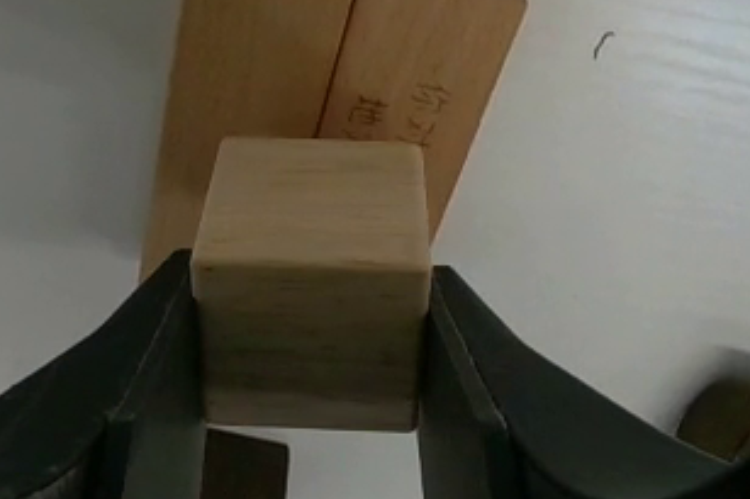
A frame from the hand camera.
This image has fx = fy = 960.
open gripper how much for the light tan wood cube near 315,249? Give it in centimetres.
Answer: 3.0 cm
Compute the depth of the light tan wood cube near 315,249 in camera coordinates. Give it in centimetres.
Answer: 12.1 cm
